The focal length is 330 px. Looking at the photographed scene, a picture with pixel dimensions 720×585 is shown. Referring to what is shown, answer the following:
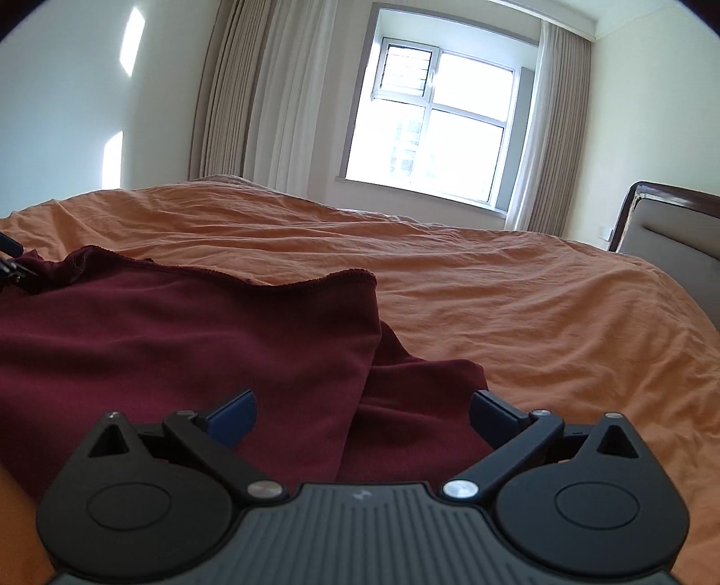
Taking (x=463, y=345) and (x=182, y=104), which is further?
(x=182, y=104)

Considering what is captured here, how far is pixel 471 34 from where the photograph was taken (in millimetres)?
2186

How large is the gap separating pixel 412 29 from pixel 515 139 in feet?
4.97

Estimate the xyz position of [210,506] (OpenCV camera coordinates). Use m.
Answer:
(-0.028, 0.035, 0.048)

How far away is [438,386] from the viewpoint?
209 millimetres

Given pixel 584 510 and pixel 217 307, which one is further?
pixel 217 307

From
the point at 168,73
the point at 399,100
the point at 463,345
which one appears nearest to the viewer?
the point at 463,345

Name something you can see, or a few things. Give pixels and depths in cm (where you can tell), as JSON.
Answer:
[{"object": "headboard", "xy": [675, 225]}, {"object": "window", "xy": [446, 135]}, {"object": "orange bedcover", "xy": [518, 306], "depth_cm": 40.4}]

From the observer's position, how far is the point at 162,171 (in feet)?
7.25

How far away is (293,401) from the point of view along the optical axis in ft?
0.61

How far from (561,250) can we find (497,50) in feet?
10.08

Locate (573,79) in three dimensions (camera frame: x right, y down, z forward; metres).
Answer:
(1.770, -1.956, 1.869)

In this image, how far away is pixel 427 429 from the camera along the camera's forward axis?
17.9 centimetres

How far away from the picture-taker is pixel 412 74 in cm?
281.6

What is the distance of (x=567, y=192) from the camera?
2.26 metres

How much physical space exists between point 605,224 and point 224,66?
10.855ft

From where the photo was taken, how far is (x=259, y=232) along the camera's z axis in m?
0.52

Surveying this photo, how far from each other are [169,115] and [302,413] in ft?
9.62
